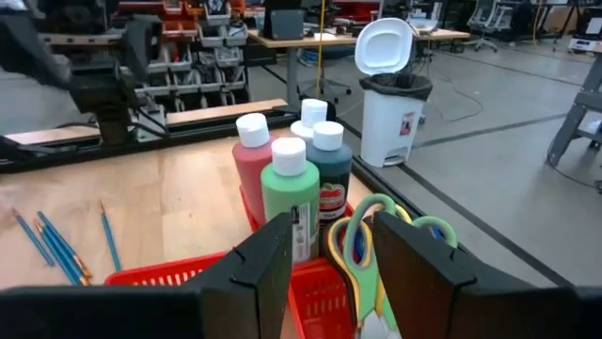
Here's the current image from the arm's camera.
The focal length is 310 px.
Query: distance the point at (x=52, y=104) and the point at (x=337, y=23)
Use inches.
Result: Approximately 100.2 inches
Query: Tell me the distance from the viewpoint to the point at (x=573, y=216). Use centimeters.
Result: Approximately 170.8 centimeters
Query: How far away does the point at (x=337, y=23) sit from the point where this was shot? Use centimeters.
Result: Approximately 258.9 centimeters
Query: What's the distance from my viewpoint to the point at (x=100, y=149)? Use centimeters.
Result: Approximately 53.7 centimeters
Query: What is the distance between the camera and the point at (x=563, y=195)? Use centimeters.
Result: Approximately 186.9 centimeters
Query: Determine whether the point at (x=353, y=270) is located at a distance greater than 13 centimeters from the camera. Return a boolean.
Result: True
